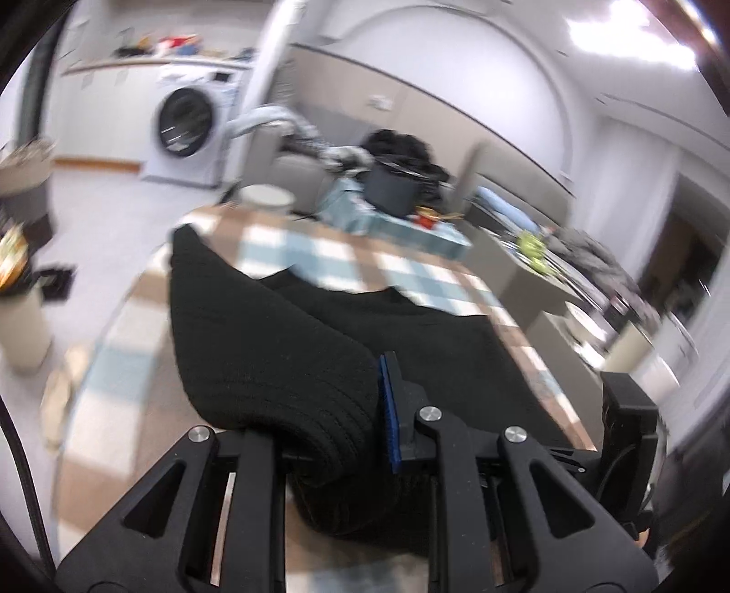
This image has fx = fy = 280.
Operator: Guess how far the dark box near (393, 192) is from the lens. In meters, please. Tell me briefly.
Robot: Along the camera's viewing axis, the dark box near (393, 192) is 1.298 m out.
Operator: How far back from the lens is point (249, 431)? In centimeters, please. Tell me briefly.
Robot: Looking through the camera, point (249, 431) is about 7.4 cm away.
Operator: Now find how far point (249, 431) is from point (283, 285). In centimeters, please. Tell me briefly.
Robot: Measured point to point, point (283, 285) and point (249, 431) are 34.7 cm apart.
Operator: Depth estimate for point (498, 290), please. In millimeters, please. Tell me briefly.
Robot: Looking through the camera, point (498, 290) is about 1066 mm away.
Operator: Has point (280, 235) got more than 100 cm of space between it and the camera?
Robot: no
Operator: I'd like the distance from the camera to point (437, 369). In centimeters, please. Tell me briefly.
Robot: The camera sees point (437, 369) at a depth of 37.0 cm.
